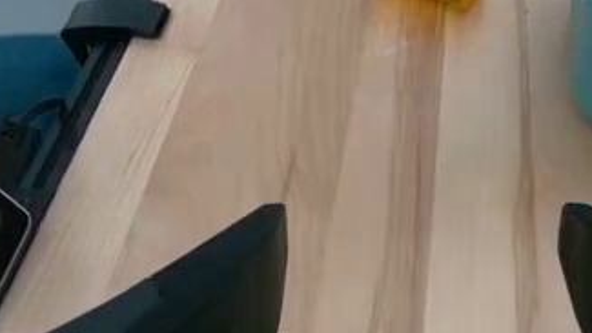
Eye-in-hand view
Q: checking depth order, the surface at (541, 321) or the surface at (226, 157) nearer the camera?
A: The surface at (541, 321).
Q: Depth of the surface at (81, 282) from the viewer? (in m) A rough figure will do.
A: 0.28 m.
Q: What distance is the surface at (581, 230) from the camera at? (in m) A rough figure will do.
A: 0.09 m.
